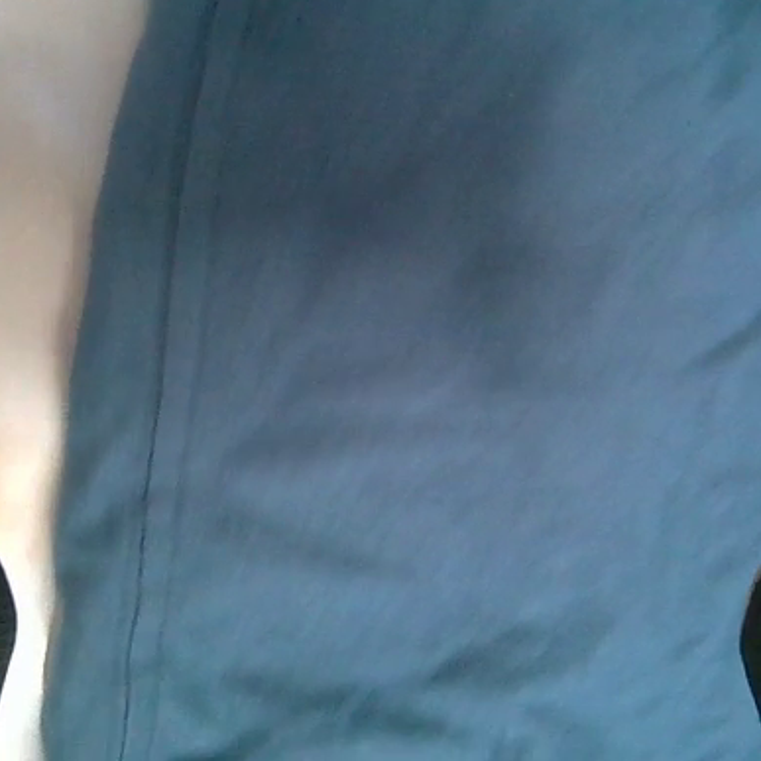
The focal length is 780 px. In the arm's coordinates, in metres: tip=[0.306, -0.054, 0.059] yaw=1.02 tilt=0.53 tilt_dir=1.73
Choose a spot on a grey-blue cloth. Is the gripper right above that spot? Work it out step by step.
Grey-blue cloth: at (551, 260)
Going straight down, the gripper lands at: (265, 476)
Gap right in the picture: about 0.059 m
Gap up in the picture: about 0.038 m
Picture right, in the arm's axes = (cos(yaw), sin(yaw)) = (cos(1.02), sin(1.02)) = (0.523, 0.852)
Picture up, in the arm's axes = (-sin(yaw), cos(yaw)) = (-0.852, 0.523)
Move = gap right * picture right + gap up * picture up = 0.059 * (0.523, 0.852) + 0.038 * (-0.852, 0.523) = (-0.002, 0.070) m
New position = tip + move = (0.306, -0.054) + (-0.002, 0.070) = (0.304, 0.016) m
Distance to move = sqrt((-0.002)^2 + 0.070^2) = 0.070 m
Lined up (within 0.02 m)? 0.070 >= 0.02, so no
